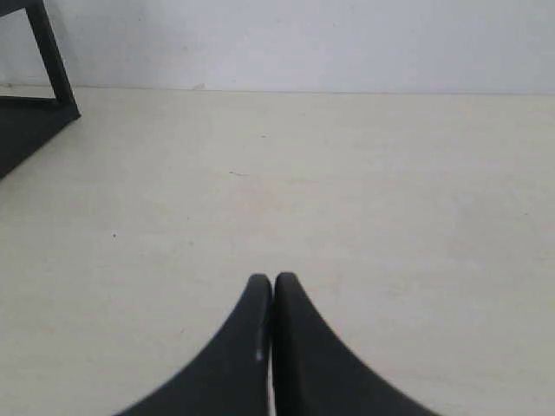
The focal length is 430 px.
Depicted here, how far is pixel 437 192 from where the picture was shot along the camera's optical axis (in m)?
0.443

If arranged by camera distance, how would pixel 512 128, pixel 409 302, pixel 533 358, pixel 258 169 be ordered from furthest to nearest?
1. pixel 512 128
2. pixel 258 169
3. pixel 409 302
4. pixel 533 358

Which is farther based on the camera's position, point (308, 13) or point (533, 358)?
point (308, 13)

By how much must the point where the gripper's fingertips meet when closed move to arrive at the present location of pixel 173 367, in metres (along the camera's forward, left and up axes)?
(0.172, 0.070, -0.088)

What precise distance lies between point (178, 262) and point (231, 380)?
0.317m

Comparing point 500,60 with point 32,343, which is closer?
point 32,343

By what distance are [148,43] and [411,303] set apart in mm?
539

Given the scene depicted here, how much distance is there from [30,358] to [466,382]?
11.62 inches

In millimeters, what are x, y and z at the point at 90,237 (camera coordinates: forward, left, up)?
(405, 175, -44)

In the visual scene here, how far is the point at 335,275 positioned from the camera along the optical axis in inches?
13.97

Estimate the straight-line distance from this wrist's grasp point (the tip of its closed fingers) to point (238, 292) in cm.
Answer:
23.0

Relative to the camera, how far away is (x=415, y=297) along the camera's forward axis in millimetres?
334

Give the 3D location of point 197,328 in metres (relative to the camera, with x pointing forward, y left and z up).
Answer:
(0.317, 0.058, -0.102)

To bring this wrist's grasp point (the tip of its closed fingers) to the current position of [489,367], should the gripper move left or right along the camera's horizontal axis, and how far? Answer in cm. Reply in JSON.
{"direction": "right", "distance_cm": 14.1}

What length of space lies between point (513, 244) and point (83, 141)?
50.4 cm

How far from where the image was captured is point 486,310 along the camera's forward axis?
0.322 metres

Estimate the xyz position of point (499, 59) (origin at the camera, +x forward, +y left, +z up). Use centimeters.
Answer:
(60.6, -31.3, 18.4)

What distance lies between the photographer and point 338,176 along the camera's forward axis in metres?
0.474

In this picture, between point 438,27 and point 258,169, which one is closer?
point 258,169

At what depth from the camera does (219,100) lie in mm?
650

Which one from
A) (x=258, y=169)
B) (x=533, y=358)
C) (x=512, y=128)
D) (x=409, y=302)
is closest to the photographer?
(x=533, y=358)

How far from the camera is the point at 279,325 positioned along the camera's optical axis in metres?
0.092

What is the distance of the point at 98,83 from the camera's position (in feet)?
2.317

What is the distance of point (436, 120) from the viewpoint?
57.4 cm

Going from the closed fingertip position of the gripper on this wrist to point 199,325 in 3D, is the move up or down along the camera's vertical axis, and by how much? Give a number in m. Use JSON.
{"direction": "down", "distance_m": 0.069}

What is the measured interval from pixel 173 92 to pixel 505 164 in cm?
48.2

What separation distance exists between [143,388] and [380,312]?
0.571 feet
